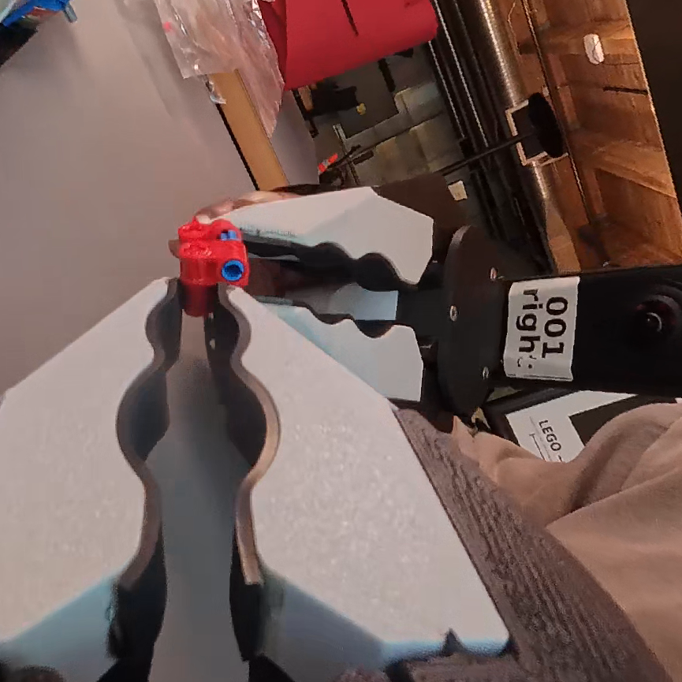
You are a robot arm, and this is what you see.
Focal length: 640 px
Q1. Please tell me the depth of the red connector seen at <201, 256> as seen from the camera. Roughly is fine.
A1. 14 centimetres.

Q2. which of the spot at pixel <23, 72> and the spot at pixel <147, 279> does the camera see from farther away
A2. The spot at pixel <147, 279>.

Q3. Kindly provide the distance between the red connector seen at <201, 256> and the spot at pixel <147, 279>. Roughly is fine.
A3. 16 centimetres.

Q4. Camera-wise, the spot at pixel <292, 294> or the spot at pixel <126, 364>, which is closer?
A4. The spot at pixel <126, 364>.

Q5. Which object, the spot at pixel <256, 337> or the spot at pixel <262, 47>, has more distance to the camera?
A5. The spot at pixel <262, 47>.

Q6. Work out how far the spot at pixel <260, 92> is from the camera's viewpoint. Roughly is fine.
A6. 52 centimetres.

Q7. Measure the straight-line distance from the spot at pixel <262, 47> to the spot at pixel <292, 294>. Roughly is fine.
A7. 42 centimetres.

